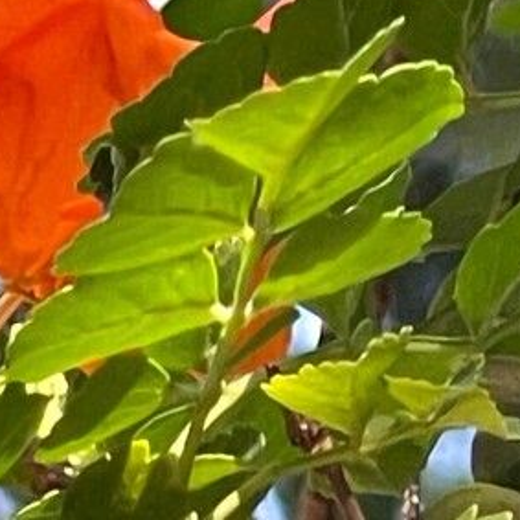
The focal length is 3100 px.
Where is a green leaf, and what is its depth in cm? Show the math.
Position in the image: (333, 131)
Opposite edges: (237, 162), (460, 89)
Apparent size = sqrt((460 - 237)^2 + (162 - 89)^2) = 235 px
Real size: about 1.5 cm
Depth = focal length * real size / apparent size = 3100 * 1.5 / 235 = 19.8 cm
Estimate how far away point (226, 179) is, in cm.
20.4
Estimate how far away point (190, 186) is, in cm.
20.3
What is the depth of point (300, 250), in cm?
21.4
